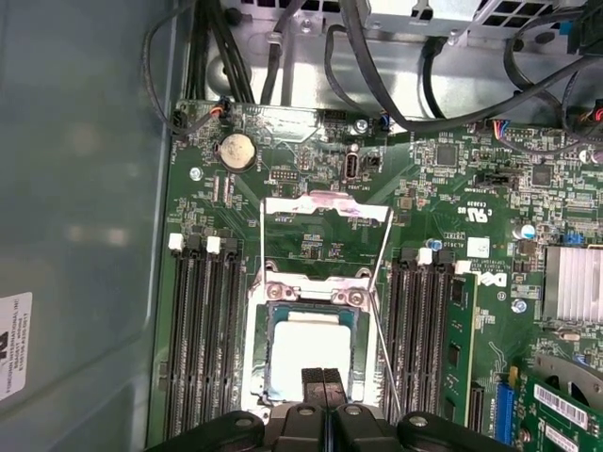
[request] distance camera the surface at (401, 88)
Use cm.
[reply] Approx. 23.4 centimeters.
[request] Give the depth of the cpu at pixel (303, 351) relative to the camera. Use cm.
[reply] Approx. 20.8 centimeters.
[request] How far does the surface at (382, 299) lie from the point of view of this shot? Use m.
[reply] Approx. 0.216 meters.
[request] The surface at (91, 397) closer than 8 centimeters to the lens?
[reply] No.
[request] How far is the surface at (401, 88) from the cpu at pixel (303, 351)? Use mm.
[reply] Approx. 170 millimeters.
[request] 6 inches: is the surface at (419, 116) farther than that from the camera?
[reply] Yes.
